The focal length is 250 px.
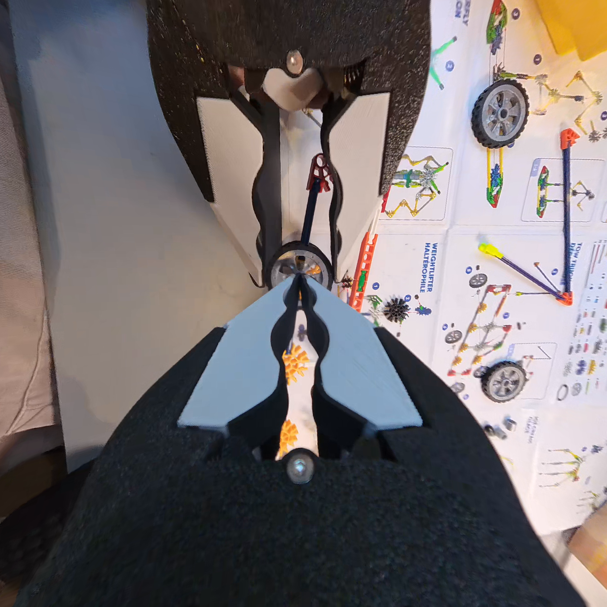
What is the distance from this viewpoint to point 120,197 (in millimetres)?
187

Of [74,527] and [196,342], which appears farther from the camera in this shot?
[196,342]

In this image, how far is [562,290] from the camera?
24.9 centimetres

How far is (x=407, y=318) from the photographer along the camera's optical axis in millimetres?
237

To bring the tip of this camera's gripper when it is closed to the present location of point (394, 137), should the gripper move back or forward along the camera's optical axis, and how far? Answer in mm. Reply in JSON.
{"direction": "back", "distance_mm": 44}

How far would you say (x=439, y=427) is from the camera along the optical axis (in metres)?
0.06

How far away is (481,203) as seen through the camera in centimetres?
21.8

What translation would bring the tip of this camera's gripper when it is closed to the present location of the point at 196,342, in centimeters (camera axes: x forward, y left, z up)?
(6.7, 9.2, -4.8)

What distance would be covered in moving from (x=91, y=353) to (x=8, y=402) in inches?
2.32

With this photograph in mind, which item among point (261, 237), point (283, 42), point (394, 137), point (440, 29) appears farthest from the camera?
point (440, 29)

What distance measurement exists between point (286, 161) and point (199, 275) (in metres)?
0.11

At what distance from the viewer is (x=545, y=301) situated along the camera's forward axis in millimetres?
250

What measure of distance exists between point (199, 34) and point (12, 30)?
0.602 feet

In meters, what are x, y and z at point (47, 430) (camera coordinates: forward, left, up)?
(0.244, 0.246, -0.122)

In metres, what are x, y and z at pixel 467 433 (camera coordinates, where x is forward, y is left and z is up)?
(0.062, -0.040, -0.032)

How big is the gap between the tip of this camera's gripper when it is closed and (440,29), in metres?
0.21

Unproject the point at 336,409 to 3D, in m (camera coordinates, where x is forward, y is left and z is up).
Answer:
(0.068, -0.009, -0.028)

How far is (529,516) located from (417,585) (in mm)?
449

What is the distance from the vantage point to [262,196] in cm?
19.8

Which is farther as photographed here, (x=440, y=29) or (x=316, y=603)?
(x=440, y=29)

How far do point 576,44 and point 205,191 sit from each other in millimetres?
271

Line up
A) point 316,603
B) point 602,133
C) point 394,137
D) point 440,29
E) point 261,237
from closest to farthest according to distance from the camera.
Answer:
point 316,603 → point 394,137 → point 261,237 → point 440,29 → point 602,133

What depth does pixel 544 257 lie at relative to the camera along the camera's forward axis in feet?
0.78

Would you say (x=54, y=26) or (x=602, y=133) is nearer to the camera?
(x=54, y=26)

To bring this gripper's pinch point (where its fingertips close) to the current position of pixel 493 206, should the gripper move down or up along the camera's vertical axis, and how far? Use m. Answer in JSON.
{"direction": "up", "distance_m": 0.069}

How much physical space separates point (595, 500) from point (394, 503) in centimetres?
50.5

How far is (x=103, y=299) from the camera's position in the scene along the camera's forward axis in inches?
7.98
